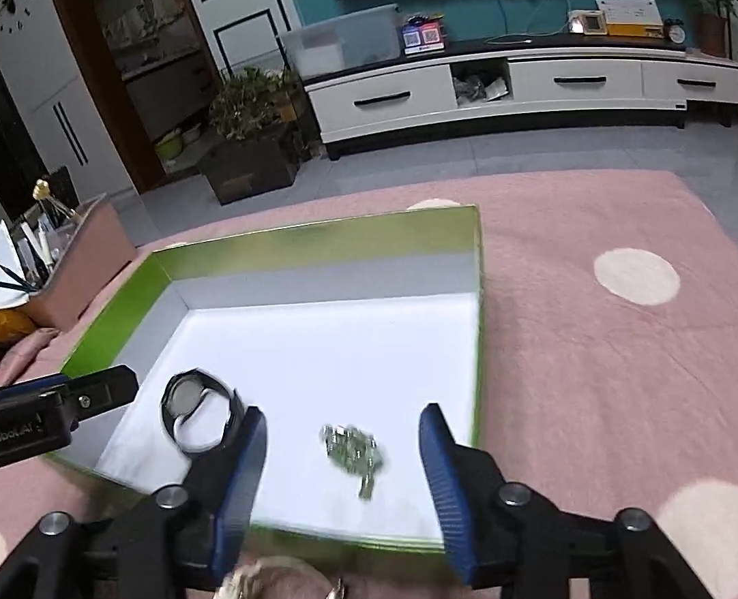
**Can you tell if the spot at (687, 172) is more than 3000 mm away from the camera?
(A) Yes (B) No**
(B)

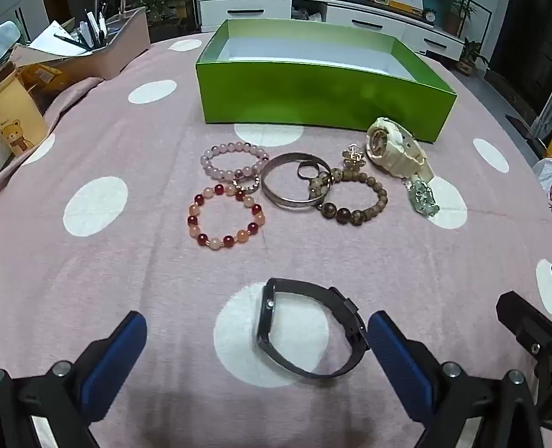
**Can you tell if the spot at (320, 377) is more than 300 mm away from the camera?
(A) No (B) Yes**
(A)

